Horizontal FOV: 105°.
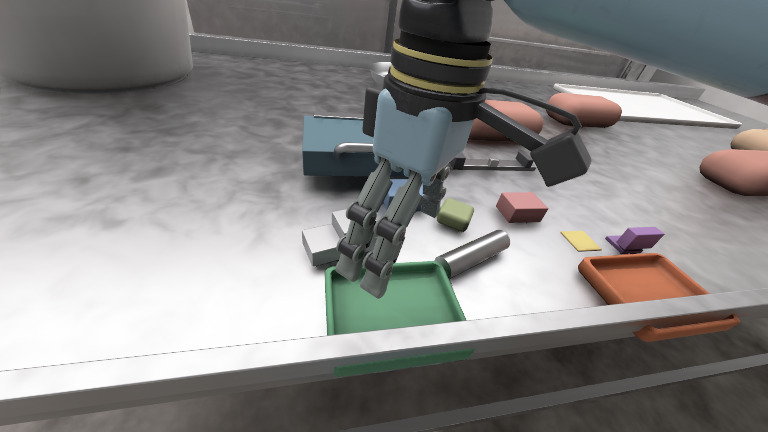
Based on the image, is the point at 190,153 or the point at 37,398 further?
the point at 190,153

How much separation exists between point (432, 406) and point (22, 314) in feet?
3.584

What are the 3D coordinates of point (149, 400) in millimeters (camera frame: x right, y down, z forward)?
(-241, 190, 304)

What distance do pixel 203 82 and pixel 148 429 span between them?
3.534 feet

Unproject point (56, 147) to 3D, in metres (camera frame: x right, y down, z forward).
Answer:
(-0.605, -0.127, 0.545)

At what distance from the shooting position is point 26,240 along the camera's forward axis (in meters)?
0.379

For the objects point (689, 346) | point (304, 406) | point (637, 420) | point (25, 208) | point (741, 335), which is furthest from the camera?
point (741, 335)

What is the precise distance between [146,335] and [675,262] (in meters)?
0.787

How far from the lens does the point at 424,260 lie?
44.2cm

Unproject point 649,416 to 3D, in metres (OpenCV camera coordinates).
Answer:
(1.011, 0.763, 1.124)

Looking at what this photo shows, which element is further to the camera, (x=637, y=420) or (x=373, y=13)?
(x=373, y=13)

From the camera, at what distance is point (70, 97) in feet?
2.337

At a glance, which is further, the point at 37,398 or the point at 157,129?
the point at 157,129

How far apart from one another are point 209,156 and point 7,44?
0.523m

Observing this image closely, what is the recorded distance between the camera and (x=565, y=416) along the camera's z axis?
108.5 cm

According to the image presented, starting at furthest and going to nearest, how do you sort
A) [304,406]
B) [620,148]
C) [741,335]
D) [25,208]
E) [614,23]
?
[741,335], [304,406], [620,148], [25,208], [614,23]

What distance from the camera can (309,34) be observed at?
1611 mm

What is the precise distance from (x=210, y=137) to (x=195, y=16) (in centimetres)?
129.3

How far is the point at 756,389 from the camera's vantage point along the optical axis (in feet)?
4.160

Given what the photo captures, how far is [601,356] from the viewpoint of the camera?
1.295 meters

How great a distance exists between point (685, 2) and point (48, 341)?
0.514 meters

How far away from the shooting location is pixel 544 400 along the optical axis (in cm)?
91.2

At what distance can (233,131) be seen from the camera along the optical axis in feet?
2.245
